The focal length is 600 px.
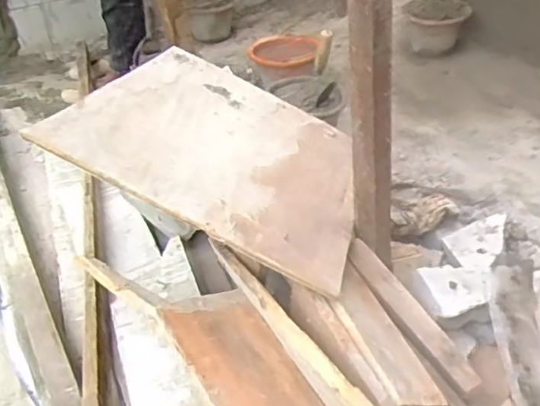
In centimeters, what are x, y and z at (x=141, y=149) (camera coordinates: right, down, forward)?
(-20.7, -8.6, 97.8)

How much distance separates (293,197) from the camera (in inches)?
42.17

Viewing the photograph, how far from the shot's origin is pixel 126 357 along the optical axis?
3.588 ft

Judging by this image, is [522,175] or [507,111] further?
[507,111]

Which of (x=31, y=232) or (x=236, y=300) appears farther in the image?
(x=31, y=232)

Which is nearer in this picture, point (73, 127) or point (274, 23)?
point (73, 127)

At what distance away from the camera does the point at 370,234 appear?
3.548 ft

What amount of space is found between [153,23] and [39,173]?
90.7cm

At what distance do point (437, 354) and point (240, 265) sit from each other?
36.5 cm

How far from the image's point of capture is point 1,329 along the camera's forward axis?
4.237ft

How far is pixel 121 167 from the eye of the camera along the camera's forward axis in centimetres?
89.7

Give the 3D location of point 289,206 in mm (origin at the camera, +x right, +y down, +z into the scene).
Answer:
(33, 6, 1032)

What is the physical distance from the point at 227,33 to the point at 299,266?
6.099 feet

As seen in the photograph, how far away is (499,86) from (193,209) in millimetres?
1591

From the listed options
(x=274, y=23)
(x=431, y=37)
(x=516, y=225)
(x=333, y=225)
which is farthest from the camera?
(x=274, y=23)

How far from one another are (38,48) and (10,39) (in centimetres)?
10.7

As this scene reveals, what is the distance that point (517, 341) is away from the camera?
39.55 inches

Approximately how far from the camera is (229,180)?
102.0 cm

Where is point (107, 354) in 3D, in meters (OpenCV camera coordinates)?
(-0.294, 0.273, 1.098)

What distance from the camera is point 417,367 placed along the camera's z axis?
893 mm

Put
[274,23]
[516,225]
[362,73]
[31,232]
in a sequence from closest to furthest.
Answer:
[362,73] → [516,225] → [31,232] → [274,23]

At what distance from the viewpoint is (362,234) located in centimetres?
109.3

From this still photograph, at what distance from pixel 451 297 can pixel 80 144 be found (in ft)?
2.242
